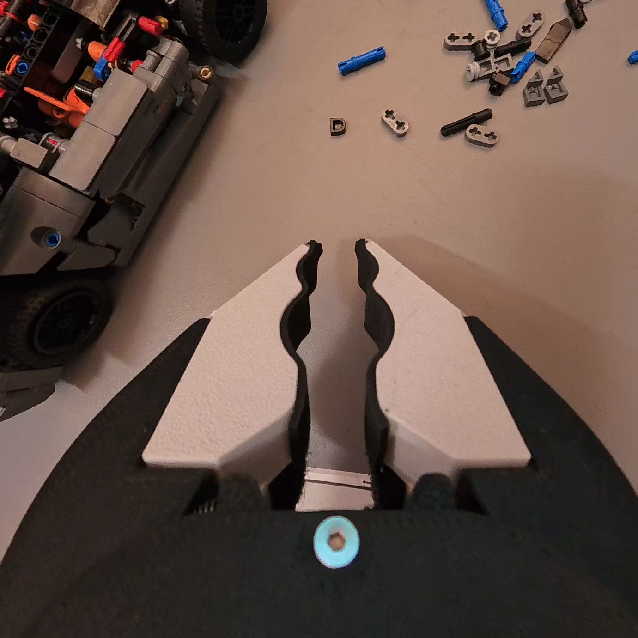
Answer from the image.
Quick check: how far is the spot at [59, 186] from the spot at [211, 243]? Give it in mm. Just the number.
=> 63
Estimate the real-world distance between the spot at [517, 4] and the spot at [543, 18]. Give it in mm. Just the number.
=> 16
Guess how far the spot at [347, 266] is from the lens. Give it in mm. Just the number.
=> 175
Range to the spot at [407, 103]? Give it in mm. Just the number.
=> 170
